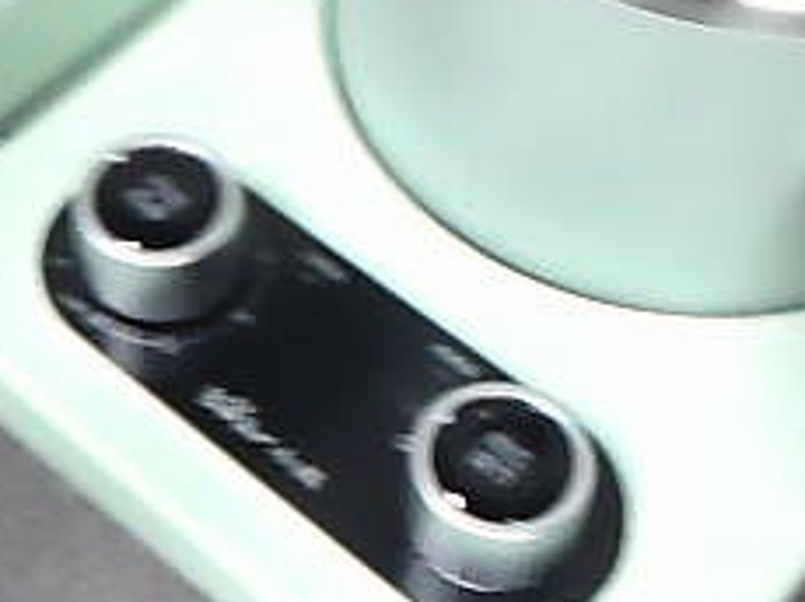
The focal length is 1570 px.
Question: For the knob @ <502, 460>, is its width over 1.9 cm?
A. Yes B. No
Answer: A

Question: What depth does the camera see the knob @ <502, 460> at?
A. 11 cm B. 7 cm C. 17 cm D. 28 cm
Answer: D

